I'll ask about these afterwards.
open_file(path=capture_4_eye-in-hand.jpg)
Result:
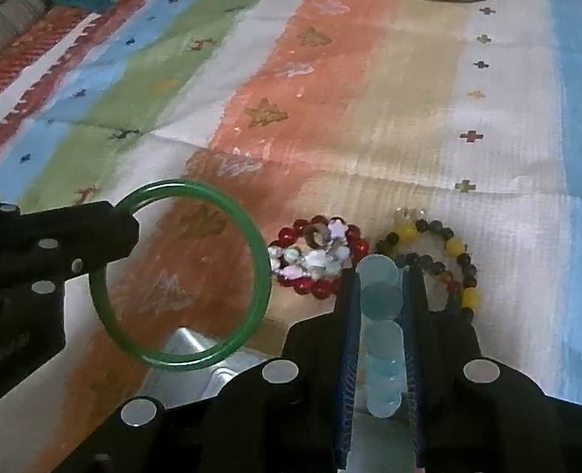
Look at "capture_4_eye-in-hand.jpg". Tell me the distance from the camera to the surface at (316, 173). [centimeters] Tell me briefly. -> Looks like 37 centimetres.
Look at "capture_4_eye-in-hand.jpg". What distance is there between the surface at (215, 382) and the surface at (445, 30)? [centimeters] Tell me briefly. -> Straight line: 43 centimetres.
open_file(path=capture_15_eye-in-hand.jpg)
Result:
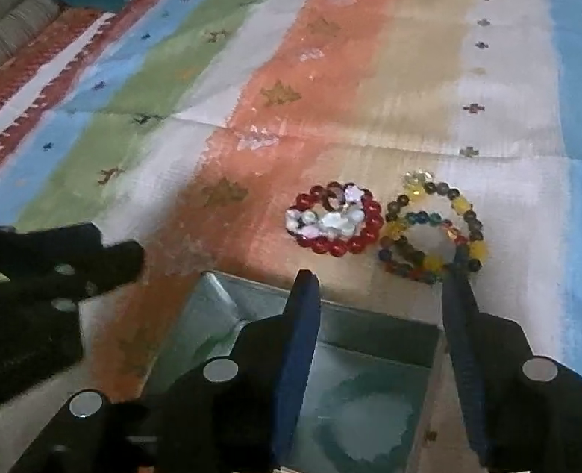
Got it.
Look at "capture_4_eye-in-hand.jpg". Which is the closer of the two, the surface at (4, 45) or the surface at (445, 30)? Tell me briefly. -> It looks like the surface at (445, 30) is nearer.
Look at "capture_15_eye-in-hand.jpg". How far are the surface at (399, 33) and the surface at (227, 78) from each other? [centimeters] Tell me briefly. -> I get 20 centimetres.
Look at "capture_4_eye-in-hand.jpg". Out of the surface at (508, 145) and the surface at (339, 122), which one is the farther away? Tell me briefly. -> I think the surface at (339, 122).
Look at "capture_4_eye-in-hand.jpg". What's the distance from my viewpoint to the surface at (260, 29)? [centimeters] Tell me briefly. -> It's about 52 centimetres away.
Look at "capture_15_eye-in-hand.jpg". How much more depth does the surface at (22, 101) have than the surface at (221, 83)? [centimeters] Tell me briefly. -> Depth difference is 9 centimetres.
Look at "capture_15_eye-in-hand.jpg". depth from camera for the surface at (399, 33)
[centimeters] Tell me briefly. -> Roughly 48 centimetres from the viewpoint.
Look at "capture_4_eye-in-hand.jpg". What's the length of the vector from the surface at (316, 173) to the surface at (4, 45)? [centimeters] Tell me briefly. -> About 66 centimetres, straight-line.
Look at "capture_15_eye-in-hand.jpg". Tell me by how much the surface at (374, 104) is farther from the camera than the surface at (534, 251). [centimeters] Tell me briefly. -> It's 12 centimetres deeper.
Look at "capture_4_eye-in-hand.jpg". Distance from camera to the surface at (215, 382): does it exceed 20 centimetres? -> Yep
